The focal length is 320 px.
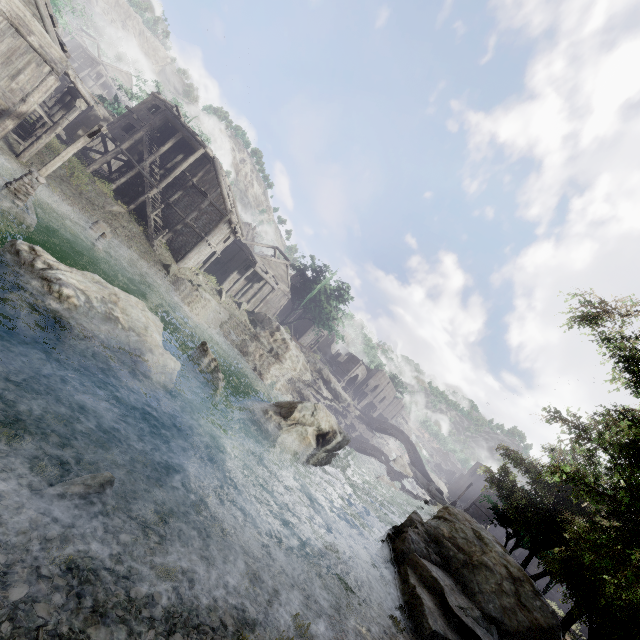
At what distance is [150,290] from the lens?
849 inches

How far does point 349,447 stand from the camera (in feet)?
115

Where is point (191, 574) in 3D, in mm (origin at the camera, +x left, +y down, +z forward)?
(2370, 4694, 5902)

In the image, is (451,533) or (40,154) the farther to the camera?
(40,154)

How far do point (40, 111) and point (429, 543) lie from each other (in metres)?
30.8

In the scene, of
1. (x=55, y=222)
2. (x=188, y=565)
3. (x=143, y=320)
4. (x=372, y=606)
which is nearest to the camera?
(x=188, y=565)

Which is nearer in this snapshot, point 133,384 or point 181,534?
point 181,534

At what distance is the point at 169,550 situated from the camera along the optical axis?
6168 millimetres

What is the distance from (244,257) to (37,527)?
1403 inches

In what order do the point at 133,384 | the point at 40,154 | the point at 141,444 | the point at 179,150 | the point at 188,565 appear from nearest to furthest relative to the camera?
1. the point at 188,565
2. the point at 141,444
3. the point at 133,384
4. the point at 40,154
5. the point at 179,150

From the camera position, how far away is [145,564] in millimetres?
5484

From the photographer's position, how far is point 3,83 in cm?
1344

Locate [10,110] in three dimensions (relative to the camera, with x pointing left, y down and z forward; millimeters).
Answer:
(13465, -9114, 13922)

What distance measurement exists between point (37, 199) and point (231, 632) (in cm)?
2183

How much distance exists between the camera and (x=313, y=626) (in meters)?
7.01

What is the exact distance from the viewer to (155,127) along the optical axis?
1108 inches

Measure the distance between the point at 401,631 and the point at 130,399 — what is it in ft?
35.1

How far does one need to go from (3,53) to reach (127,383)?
572 inches

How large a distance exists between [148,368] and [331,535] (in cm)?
969

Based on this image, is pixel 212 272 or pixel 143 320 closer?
pixel 143 320

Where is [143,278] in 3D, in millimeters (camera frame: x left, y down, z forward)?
(12117, -2849, 21969)

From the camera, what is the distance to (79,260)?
53.9 ft

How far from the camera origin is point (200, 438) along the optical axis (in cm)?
1229
